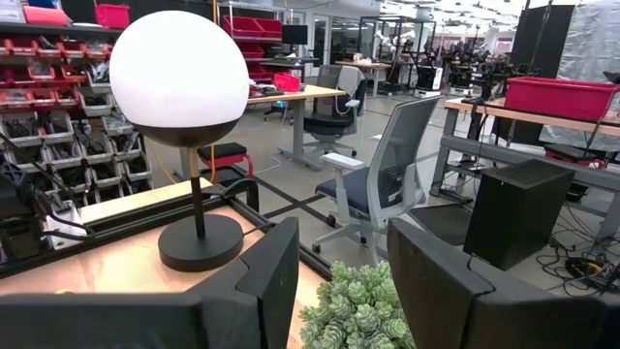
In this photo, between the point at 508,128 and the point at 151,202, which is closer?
the point at 151,202

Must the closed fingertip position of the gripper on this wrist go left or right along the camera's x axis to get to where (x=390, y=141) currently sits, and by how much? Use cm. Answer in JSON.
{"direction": "right", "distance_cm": 36.6}

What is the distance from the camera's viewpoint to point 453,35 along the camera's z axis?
16.430ft

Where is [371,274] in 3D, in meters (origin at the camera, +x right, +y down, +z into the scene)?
(0.066, 0.107, 0.342)

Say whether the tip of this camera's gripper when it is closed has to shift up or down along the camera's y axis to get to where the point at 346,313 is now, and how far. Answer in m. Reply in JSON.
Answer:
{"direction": "down", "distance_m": 0.115}

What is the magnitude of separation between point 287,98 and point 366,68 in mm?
3273

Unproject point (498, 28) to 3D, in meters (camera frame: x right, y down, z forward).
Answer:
(2.812, -2.228, 4.629)

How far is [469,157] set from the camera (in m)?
2.712

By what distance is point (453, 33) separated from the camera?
197.39 inches

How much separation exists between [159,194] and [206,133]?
0.385 meters

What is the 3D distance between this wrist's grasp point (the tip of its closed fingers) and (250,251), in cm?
4.1

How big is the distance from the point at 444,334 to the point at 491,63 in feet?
9.340

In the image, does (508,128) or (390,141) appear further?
(508,128)

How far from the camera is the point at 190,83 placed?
0.414 metres

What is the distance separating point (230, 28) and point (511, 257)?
14.744 feet

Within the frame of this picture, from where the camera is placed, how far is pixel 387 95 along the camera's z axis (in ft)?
18.630

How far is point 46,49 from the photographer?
5.213 feet

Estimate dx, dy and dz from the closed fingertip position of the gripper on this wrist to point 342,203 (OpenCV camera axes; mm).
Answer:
(157, 121, 1566)

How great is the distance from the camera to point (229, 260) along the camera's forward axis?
0.550m

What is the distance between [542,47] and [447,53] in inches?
63.67

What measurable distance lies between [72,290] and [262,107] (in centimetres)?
486.5

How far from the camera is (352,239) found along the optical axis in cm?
201.8

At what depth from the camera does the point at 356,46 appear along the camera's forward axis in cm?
544.8

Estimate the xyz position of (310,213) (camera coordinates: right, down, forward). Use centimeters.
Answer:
(-0.5, 27.1, 230.3)

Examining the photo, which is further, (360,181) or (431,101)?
(360,181)

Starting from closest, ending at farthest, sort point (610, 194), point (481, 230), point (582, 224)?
point (481, 230) < point (610, 194) < point (582, 224)

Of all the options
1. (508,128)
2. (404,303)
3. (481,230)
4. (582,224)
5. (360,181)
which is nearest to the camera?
(404,303)
